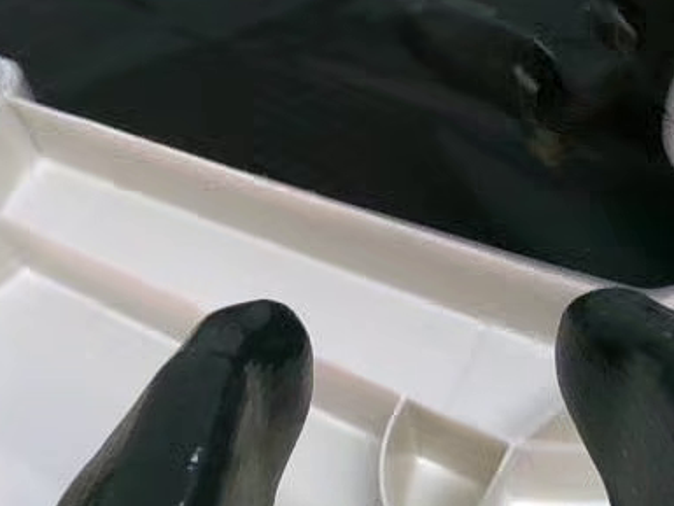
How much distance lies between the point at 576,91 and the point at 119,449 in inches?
7.50

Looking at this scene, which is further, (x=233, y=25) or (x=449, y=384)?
(x=233, y=25)

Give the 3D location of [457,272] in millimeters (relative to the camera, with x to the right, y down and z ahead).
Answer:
(35, 6, 204)

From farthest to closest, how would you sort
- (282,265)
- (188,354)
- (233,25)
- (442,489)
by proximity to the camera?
(233,25), (282,265), (442,489), (188,354)

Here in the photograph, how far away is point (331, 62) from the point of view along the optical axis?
342 mm

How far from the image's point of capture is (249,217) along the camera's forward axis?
0.246 meters

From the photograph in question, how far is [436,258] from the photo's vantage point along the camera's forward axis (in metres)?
0.208

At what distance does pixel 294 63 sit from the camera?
0.349m

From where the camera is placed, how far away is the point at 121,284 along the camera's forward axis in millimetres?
244

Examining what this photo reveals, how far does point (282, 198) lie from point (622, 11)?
0.117 m

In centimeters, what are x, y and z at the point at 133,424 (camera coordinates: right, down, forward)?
(-2.0, 1.7, 6.9)

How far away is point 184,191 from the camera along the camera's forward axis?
258mm

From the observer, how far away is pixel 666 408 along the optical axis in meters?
0.067

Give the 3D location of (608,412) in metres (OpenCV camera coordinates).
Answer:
(0.032, 0.019, 0.083)

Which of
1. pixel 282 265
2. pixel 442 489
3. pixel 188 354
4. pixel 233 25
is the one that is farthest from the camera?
pixel 233 25

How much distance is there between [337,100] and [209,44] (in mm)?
100

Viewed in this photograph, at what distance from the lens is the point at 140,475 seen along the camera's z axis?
0.205 feet

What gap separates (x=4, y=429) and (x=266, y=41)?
23.1 cm

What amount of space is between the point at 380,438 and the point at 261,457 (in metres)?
0.111

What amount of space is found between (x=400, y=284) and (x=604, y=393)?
13.5cm

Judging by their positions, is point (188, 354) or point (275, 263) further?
point (275, 263)

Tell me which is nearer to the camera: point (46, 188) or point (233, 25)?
point (46, 188)

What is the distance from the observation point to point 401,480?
17.6 centimetres
